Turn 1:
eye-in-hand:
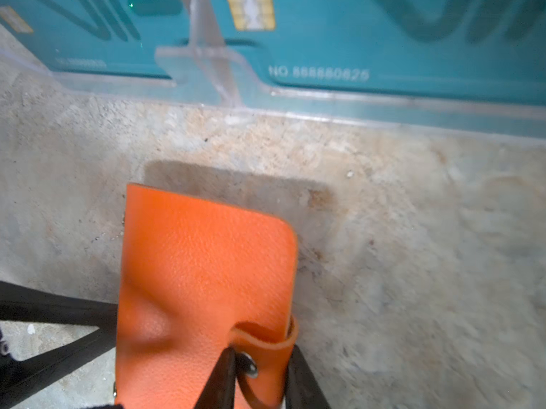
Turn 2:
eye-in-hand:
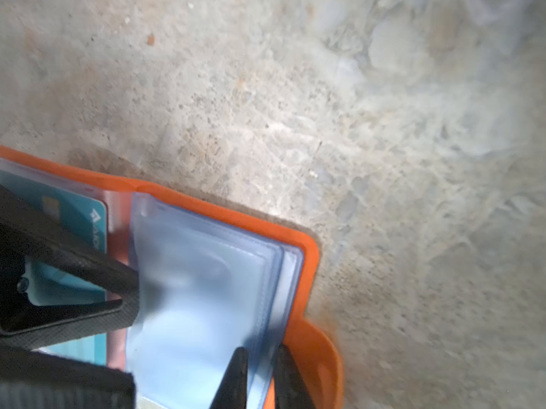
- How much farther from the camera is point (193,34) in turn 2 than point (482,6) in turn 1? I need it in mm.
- 36 mm
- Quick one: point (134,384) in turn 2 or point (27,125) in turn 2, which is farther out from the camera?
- point (27,125) in turn 2
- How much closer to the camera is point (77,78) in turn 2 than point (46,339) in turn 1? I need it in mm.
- 40 mm
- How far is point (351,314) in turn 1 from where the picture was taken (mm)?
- 86 mm
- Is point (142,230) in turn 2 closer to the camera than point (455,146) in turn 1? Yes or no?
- no
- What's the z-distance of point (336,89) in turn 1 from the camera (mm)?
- 72 mm
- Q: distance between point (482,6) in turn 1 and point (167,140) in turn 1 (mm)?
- 100 mm
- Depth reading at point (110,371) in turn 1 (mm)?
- 126 mm
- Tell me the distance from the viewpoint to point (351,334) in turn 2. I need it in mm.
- 85 mm
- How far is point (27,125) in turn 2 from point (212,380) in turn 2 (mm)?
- 148 mm
